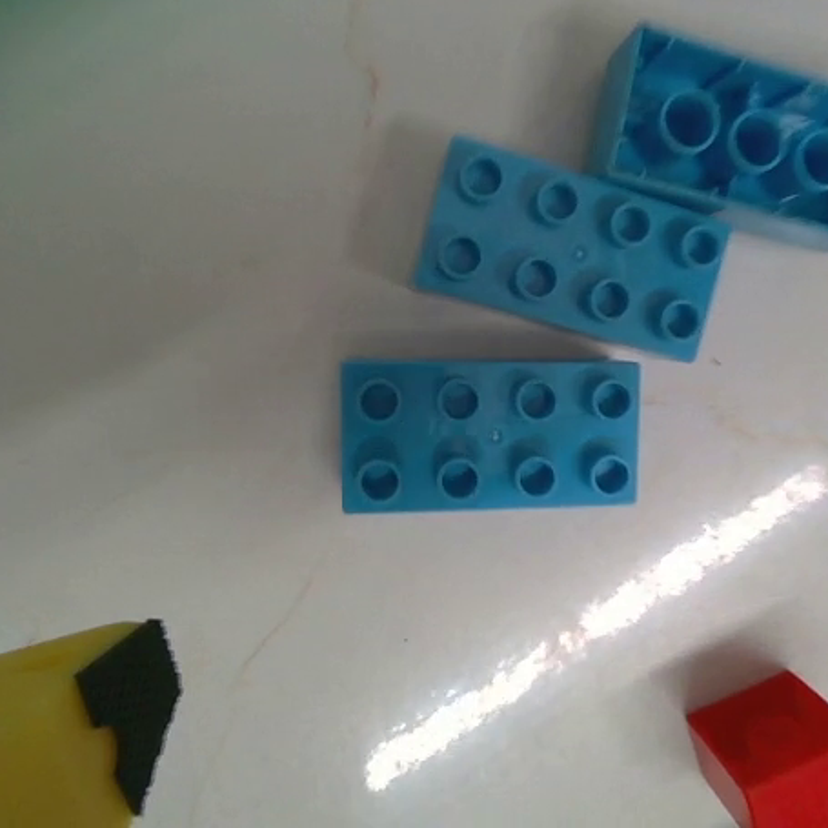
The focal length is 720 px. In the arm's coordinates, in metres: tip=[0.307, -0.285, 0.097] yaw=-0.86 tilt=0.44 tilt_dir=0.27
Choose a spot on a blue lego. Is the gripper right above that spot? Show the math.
Blue lego: pixel (439, 435)
Where the gripper would land: (450, 521)
Offset right in the picture ≈ -0.004 m
Offset up in the picture ≈ 0.023 m
Picture right, in the arm's axes = (cos(yaw), sin(yaw)) = (cos(-0.86), sin(-0.86)) = (0.652, -0.758)
Picture up, in the arm's axes = (-sin(yaw), cos(yaw)) = (0.758, 0.652)
Move = offset right × picture right + offset up × picture up = -0.004 × (0.652, -0.758) + 0.023 × (0.758, 0.652) = (0.015, 0.018) m
Target = tip + move = (0.307, -0.285) + (0.015, 0.018) = (0.322, -0.267) m
Distance to move = √(0.015² + 0.018²) = 0.023 m
Lined up (within 0.02 m)? 0.023 ≥ 0.02, so no
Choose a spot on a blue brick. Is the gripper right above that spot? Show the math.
Blue brick: pixel (770, 150)
Where the gripper would land: (450, 521)
Offset right in the picture ≈ 0.068 m
Offset up in the picture ≈ 0.082 m
Picture right, in the arm's axes = (cos(yaw), sin(yaw)) = (cos(-0.86), sin(-0.86)) = (0.652, -0.758)
Picture up, in the arm's axes = (-sin(yaw), cos(yaw)) = (0.758, 0.652)
Move = offset right × picture right + offset up × picture up = 0.068 × (0.652, -0.758) + 0.082 × (0.758, 0.652) = (0.106, 0.002) m
Target = tip + move = (0.307, -0.285) + (0.106, 0.002) = (0.413, -0.283) m
Distance to move = √(0.106² + 0.002²) = 0.106 m
Lined up (within 0.02 m)? 0.106 ≥ 0.02, so no
